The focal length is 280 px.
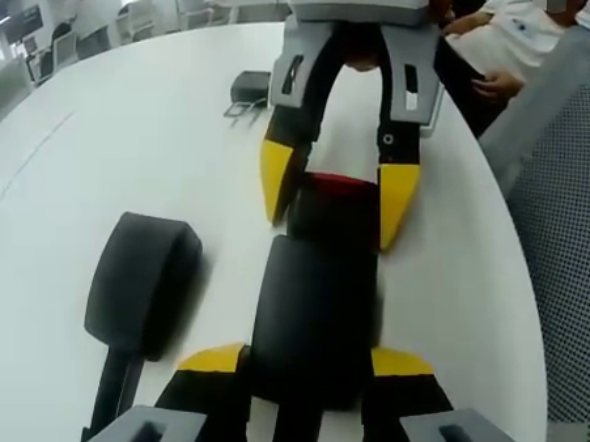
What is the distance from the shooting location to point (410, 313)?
0.432 ft

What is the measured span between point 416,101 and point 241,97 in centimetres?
18.6

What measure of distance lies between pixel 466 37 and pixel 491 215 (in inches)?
36.30

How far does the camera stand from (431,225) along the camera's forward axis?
0.168 meters

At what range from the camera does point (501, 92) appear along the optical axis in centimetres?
53.1

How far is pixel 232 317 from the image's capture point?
0.134 m

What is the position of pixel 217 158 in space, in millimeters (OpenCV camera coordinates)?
(-63, -50, 215)

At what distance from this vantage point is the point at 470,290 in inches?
5.37

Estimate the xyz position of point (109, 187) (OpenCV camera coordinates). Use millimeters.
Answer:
(-161, -28, 200)

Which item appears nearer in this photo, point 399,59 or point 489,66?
point 399,59

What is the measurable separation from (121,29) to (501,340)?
474.9 cm

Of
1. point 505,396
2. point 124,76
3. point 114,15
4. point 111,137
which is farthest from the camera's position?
point 114,15

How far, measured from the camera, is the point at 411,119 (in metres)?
0.131

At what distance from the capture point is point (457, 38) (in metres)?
0.709

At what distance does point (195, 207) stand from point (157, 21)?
14.895 feet

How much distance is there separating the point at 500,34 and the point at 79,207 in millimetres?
1069

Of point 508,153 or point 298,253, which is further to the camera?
point 508,153

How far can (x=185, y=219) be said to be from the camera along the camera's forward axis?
0.176 metres

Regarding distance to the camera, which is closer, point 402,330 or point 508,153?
point 402,330

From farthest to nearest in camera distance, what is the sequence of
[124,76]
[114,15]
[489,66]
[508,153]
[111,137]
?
1. [114,15]
2. [489,66]
3. [124,76]
4. [111,137]
5. [508,153]

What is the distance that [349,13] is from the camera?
118mm

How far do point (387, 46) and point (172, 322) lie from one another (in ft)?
0.629

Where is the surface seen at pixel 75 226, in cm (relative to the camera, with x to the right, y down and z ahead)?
(-17.9, 0.6, 17.4)
